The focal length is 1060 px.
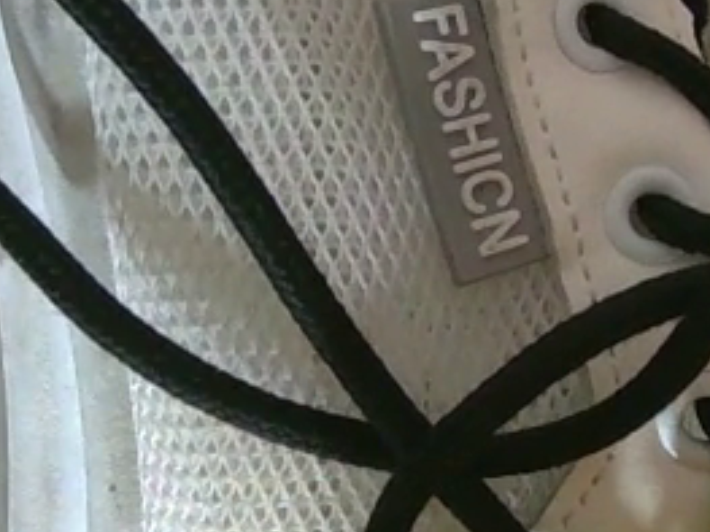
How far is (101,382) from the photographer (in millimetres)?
131

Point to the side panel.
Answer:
[247,255]

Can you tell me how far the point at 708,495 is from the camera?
0.099m

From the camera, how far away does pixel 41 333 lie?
0.430ft

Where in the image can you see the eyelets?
(576,1)

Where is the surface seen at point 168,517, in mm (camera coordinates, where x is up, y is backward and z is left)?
(-28, -123, 20)

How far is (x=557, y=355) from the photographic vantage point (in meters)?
0.086

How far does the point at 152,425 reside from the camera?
0.122 meters

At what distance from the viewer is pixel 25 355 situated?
13.0 centimetres

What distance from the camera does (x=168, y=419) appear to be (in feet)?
0.396

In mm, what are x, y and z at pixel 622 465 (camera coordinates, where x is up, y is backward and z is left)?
(-19, -99, -26)

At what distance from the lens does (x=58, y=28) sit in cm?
12.2
